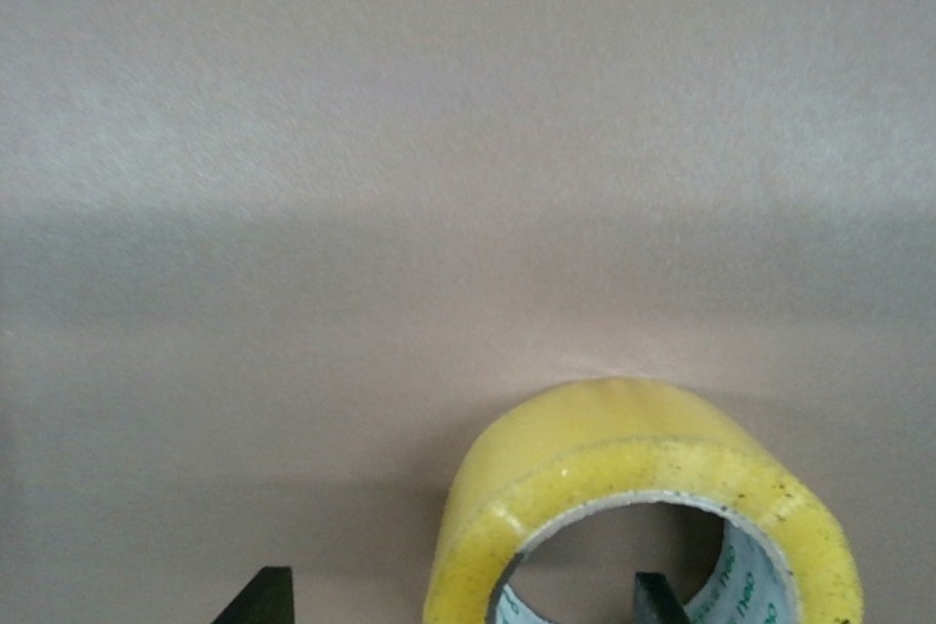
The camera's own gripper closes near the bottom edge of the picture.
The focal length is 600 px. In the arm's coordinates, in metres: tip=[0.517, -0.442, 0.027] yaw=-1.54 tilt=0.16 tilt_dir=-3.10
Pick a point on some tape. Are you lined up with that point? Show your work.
Tape: at (595, 446)
Going straight down, the gripper lands at: (463, 606)
Offset right in the image ≈ 0.033 m
Offset up in the image ≈ 0.052 m
Image right, in the arm's axes = (cos(yaw), sin(yaw)) = (cos(-1.54), sin(-1.54)) = (0.031, -1.000)
Image up, in the arm's axes = (-sin(yaw), cos(yaw)) = (1.000, 0.031)
Move = offset right * image right + offset up * image up = 0.033 * (0.031, -1.000) + 0.052 * (1.000, 0.031) = (0.053, -0.031) m
Target = tip + move = (0.517, -0.442) + (0.053, -0.031) = (0.570, -0.473) m
Distance to move = sqrt(0.053^2 + (-0.031)^2) = 0.061 m
Lined up (within 0.02 m)? 0.061 >= 0.02, so no
